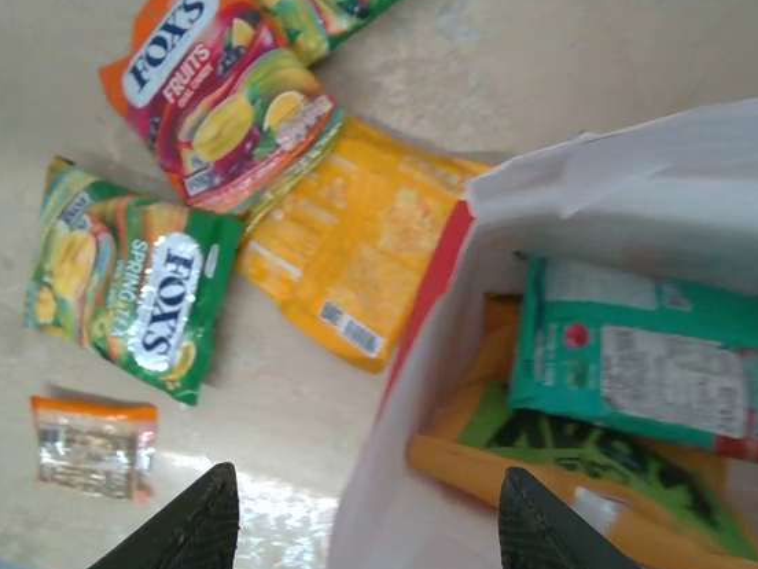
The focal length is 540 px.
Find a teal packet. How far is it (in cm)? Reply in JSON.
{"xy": [679, 362], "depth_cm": 24.7}
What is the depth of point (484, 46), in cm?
34.5
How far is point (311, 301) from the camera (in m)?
0.362
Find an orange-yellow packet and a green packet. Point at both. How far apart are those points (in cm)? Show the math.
Orange-yellow packet: pixel (339, 253), depth: about 35.5 cm
Green packet: pixel (132, 267), depth: about 37.4 cm
Offset across the image: about 14.5 cm
Depth offset = 37.4 - 35.5 = 1.9 cm
Total distance = sqrt(offset across the image^2 + depth offset^2) = sqrt(14.5^2 + 1.9^2) = 14.6 cm
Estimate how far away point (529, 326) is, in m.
0.271
